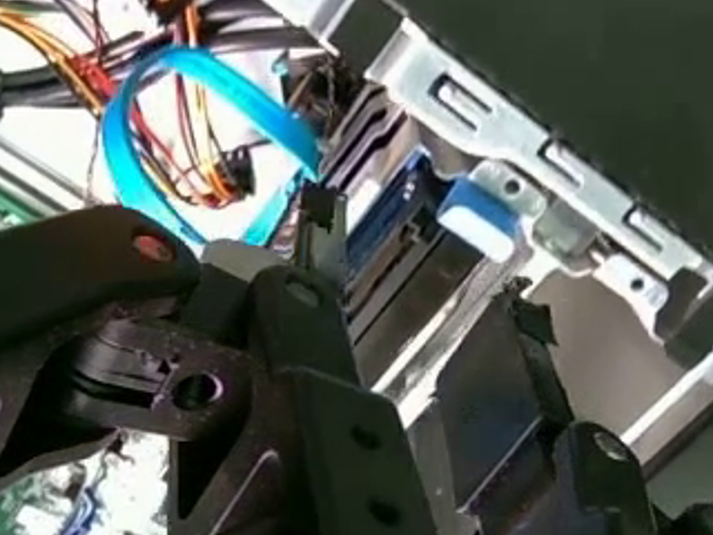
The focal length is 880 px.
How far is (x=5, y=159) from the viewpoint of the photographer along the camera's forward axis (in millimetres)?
338

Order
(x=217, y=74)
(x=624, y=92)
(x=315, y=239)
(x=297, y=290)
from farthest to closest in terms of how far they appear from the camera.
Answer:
(x=217, y=74), (x=624, y=92), (x=315, y=239), (x=297, y=290)

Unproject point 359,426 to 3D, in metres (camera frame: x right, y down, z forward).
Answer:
(0.000, 0.016, 0.090)

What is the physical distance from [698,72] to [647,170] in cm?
1.9

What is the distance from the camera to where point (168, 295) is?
4.04 inches

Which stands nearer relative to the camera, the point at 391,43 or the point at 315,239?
the point at 315,239

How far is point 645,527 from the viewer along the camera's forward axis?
106 mm

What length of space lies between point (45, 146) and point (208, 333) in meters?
0.257

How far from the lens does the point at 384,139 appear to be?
22.7 cm

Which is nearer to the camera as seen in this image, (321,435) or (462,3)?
(321,435)

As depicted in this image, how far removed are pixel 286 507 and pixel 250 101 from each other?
0.154 m

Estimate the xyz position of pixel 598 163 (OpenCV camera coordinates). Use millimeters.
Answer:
(45, -19, 166)

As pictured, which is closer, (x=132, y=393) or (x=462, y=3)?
(x=132, y=393)

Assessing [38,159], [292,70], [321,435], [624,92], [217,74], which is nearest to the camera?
[321,435]

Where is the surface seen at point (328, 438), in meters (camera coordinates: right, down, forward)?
(-0.003, 0.017, 0.086)

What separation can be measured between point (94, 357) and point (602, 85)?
105mm

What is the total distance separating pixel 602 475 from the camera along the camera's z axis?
0.368ft

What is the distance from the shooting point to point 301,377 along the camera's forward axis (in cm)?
9.3

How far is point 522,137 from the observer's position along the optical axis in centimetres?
16.9

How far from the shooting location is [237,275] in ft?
0.387

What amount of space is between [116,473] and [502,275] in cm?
24.8

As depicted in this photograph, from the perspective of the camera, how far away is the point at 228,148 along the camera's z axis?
1.078 feet

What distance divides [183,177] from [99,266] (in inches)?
7.32
